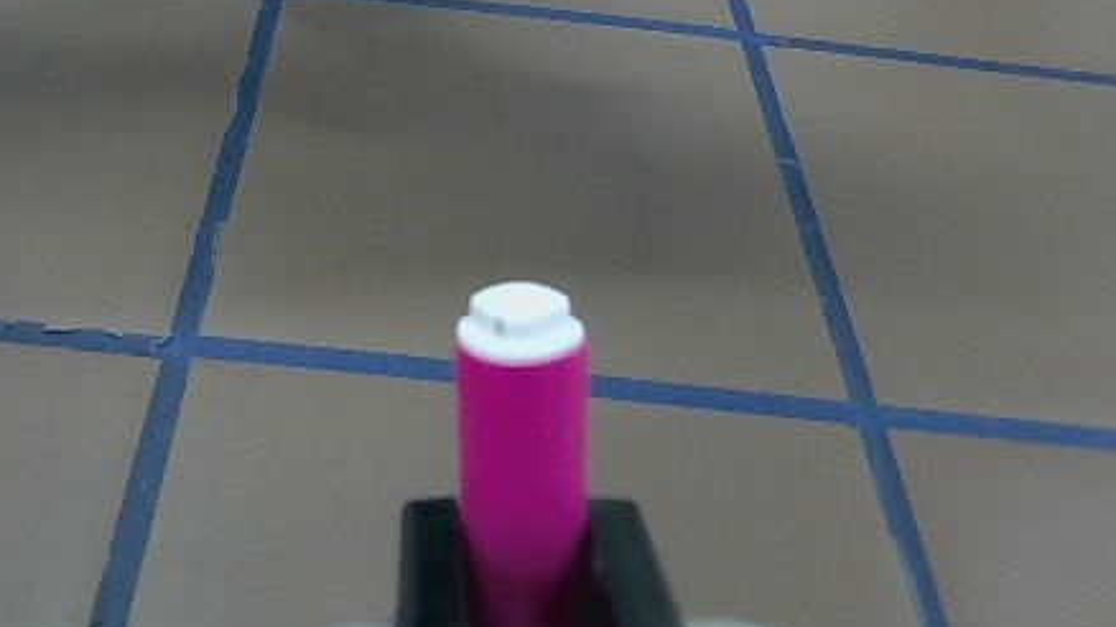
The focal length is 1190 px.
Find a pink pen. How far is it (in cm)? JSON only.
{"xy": [521, 342], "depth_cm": 13.4}
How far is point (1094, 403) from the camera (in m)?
0.432
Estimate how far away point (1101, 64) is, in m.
0.623
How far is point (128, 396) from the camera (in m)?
0.387
